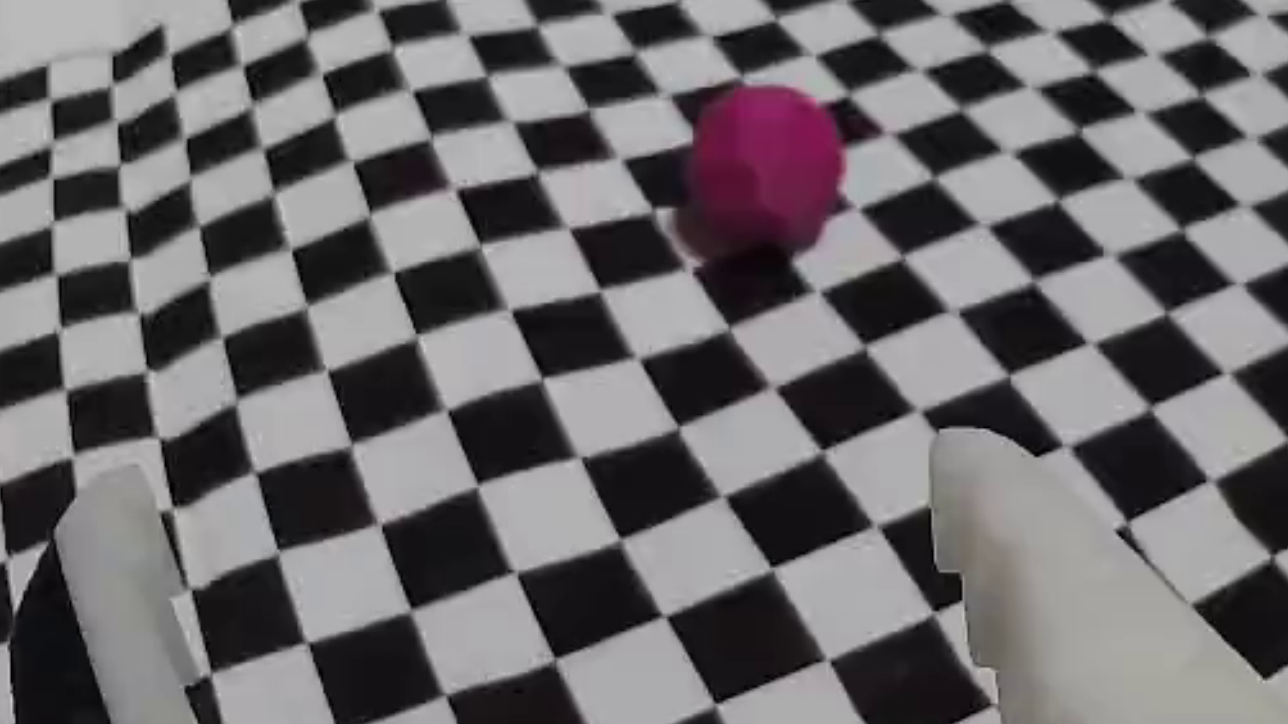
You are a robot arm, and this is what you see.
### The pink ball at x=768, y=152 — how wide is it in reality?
3.1 centimeters

